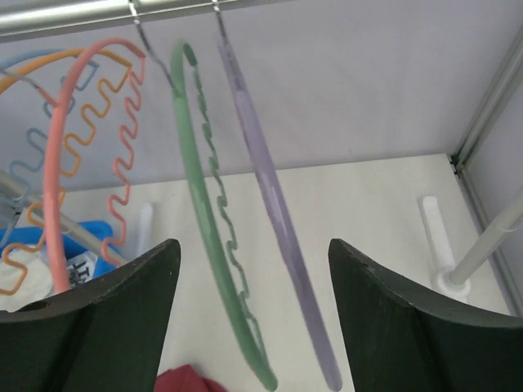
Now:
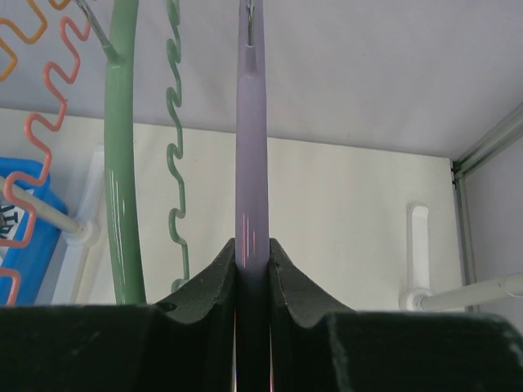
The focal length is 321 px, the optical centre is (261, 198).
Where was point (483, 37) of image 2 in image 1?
[430, 48]
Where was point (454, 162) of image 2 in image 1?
[452, 156]
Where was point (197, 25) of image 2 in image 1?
[209, 91]
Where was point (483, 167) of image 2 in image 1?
[477, 153]
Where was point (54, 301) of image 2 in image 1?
hidden
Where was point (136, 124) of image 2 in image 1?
[171, 182]
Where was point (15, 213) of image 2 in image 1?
[86, 268]
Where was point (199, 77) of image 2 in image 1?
[217, 131]
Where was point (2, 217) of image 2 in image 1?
[76, 273]
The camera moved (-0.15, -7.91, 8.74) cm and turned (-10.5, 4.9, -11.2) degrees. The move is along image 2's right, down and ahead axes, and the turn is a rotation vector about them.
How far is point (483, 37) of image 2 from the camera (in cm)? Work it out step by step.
Match in image 1: (430, 48)
Lens distortion: small
With the camera's turn undone = (430, 48) rotated by (10.5, -4.9, 11.2) degrees = (444, 15)
Disparity in x = 444 - 483 = -39 px
Pixels from centre = 444 - 261 = 183 px
Depth = (focal length * move right - pixels from centre * move ahead) / disparity = (321 * (-0.15) - 183 * 8.74) / (-39) = (-48.15 - 1599.42) / (-39) = -1647.57 / (-39) = 42.2 cm
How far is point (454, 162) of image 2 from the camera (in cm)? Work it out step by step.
Match in image 1: (452, 156)
Lens distortion: small
With the camera's turn undone = (452, 156) rotated by (10.5, -4.9, 11.2) degrees = (432, 133)
Disparity in y = 133 - 162 = -29 px
Pixels from centre = 133 - 198 = -65 px
Depth = (focal length * move down - pixels from centre * move ahead) / disparity = (321 * (-7.91) - (-65) * 8.74) / (-29) = (-2539.11 - (-568.1)) / (-29) = -1971.01 / (-29) = 68.0 cm
